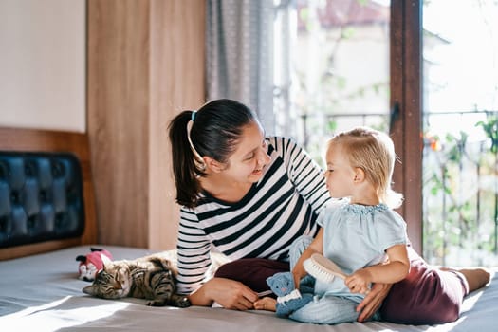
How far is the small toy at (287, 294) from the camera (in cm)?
164.0
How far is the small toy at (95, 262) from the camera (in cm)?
233.6
